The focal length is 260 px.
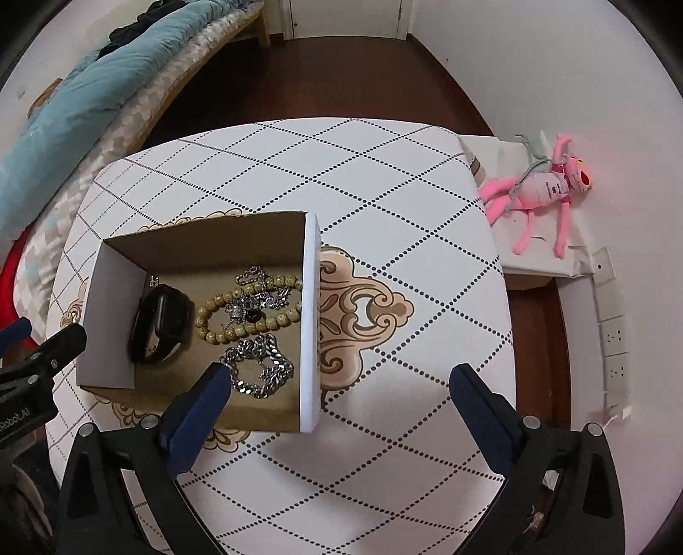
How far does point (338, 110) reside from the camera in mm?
923

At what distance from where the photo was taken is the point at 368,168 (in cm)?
24.3

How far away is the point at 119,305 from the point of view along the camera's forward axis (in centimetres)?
16.5

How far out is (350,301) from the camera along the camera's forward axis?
20.1 cm

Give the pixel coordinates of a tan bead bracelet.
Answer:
[243, 316]

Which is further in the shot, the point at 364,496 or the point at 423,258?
the point at 423,258

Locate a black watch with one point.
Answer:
[159, 328]

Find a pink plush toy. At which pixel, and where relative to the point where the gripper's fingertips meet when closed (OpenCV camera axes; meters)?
(542, 188), offset (0.494, -0.285, 0.334)

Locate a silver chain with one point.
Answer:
(258,369)

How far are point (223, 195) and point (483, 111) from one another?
1.125m

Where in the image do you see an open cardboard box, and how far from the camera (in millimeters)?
(311, 324), 124 millimeters

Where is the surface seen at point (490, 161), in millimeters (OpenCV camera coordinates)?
(405, -345, 561)

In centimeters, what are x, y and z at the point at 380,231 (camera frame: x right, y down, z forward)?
(3.5, -5.0, 22.0)

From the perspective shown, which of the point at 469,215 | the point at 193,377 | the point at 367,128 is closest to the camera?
the point at 193,377

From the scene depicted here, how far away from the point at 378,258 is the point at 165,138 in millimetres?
1307

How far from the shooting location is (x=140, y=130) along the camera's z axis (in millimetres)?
370

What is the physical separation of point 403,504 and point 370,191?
0.893 ft

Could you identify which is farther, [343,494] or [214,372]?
[343,494]

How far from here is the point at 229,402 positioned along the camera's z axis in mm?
175

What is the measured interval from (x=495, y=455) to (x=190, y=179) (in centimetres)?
33.7

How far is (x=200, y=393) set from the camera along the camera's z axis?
0.080 meters

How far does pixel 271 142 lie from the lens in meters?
0.258
